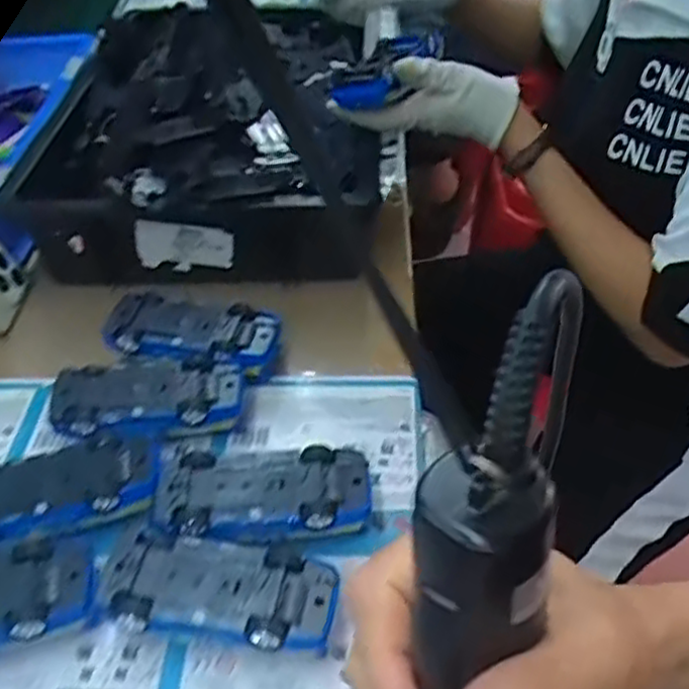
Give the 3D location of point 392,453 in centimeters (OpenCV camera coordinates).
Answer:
(3.4, 7.6, 50.9)

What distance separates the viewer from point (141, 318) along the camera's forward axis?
22.18 inches

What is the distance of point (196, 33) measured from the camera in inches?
32.46

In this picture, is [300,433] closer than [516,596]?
No

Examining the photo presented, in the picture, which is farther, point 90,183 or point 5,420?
point 90,183

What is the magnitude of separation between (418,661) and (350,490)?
236 mm

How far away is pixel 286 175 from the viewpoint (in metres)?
0.61

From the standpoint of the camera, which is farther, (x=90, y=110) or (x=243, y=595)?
(x=90, y=110)

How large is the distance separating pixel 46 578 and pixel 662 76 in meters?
0.57

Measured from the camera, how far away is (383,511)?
47.5cm

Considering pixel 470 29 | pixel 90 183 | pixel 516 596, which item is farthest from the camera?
pixel 470 29

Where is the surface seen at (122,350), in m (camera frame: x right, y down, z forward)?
(-0.168, 0.004, 0.560)

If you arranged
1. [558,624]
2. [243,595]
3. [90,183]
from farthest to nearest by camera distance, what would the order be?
[90,183] → [243,595] → [558,624]

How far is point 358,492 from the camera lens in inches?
17.70

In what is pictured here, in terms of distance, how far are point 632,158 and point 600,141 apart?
0.03 m

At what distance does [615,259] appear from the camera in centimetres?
59.2

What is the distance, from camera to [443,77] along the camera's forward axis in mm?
602

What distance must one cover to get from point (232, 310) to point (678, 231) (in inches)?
13.36

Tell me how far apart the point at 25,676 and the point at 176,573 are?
0.341 feet

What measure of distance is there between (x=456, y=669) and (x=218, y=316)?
395 millimetres

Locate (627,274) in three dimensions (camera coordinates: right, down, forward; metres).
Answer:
(0.231, -0.057, 0.590)

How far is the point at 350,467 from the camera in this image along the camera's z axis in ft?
1.50

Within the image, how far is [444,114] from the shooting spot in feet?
2.10
